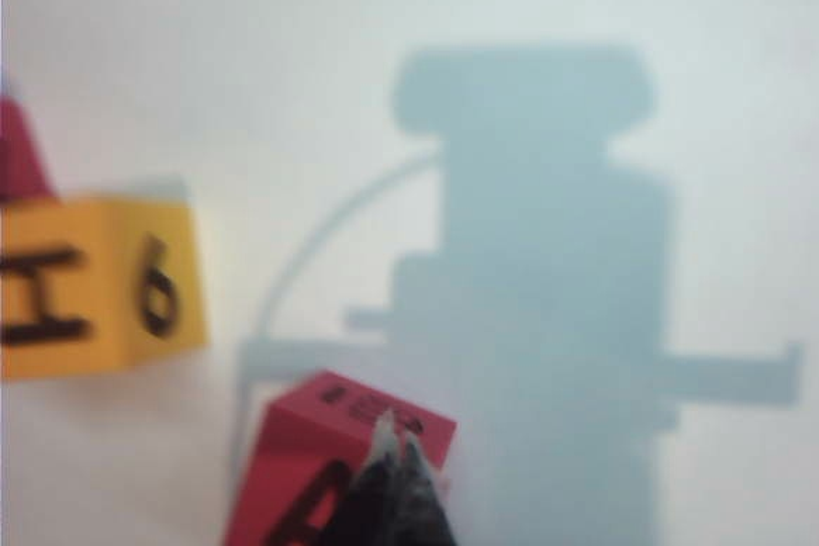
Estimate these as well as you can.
1. Align with the red block near (x=23, y=179): left or right?
Left
2. If we only count the gripper's forward direction, how far is the red block near (x=23, y=179) from the fingertips?
0.136 m
